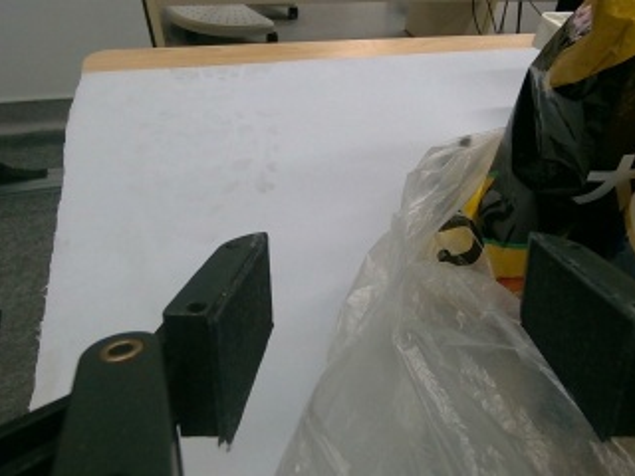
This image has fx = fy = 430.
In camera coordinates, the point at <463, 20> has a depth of 1605mm.
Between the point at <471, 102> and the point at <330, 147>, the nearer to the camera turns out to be the point at <330, 147>.
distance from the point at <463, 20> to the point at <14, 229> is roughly 1609mm
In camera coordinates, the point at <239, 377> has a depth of 80mm.
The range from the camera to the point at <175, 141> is 317mm.
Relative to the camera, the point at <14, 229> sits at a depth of 1077mm.
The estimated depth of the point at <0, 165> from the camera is 1160mm.
